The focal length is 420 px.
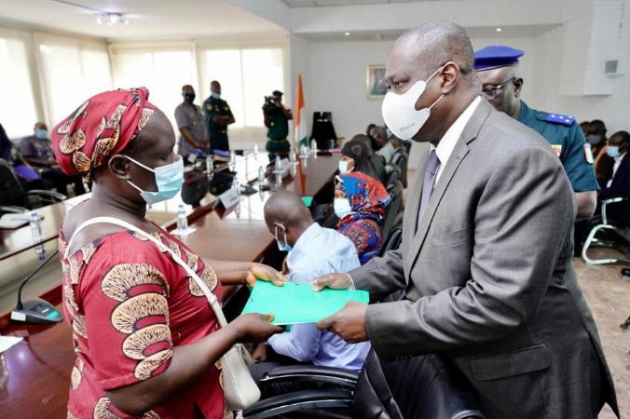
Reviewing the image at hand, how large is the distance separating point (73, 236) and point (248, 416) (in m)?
0.80

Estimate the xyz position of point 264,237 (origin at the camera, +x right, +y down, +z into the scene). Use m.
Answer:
(-0.30, 0.17, 2.49)

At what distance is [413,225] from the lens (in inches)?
42.7

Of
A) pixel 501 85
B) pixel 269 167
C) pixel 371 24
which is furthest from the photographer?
pixel 371 24

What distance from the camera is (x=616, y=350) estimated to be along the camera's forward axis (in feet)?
8.69

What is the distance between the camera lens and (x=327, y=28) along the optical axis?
796 cm

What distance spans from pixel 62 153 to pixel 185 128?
17.2 ft

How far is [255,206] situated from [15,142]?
617 cm

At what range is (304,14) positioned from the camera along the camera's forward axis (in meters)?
7.96

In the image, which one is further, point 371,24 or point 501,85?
point 371,24

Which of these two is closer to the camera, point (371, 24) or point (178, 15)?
point (178, 15)

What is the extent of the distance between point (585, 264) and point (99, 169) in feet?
14.5

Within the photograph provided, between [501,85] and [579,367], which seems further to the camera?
[501,85]

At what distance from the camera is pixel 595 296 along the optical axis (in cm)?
338

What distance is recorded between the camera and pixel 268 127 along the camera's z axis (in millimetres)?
6955

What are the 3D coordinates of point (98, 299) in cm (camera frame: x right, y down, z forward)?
(-39, 16, 77)

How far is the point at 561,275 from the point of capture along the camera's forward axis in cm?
94

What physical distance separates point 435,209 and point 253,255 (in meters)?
1.40

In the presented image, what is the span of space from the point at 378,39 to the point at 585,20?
427cm

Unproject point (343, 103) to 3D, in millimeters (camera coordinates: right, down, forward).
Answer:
(653, -2425, 9601)

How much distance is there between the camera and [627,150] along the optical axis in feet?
13.3

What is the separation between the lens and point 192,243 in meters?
2.38

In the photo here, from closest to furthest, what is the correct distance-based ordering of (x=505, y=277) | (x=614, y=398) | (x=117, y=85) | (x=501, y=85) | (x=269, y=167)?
(x=505, y=277) < (x=614, y=398) < (x=501, y=85) < (x=269, y=167) < (x=117, y=85)
